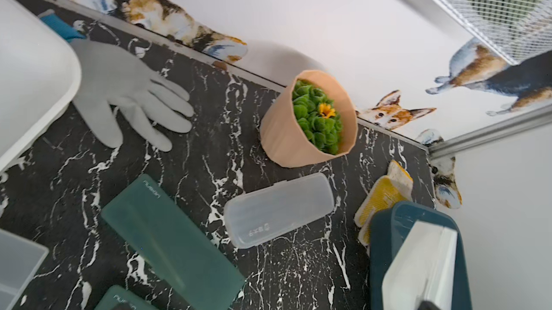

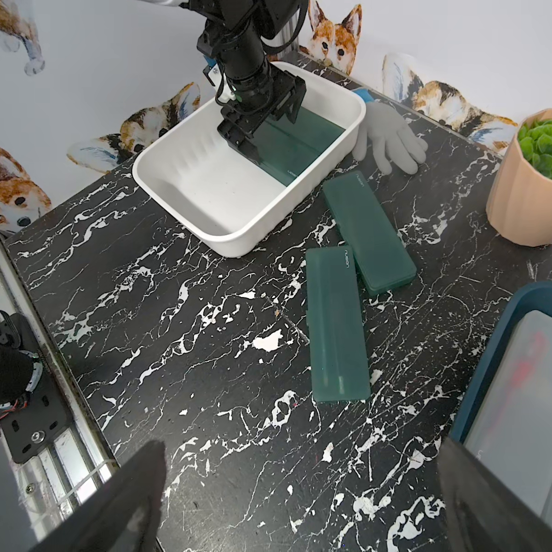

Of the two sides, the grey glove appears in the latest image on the right.
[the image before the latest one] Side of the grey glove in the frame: left.
